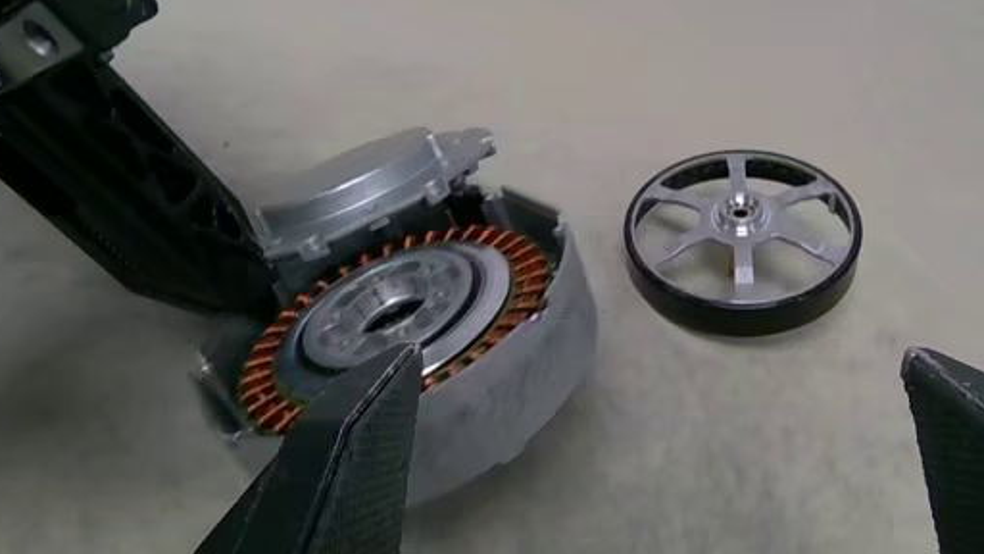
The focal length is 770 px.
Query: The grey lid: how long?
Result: 2.6 in
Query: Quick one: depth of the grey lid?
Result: 7.4 in
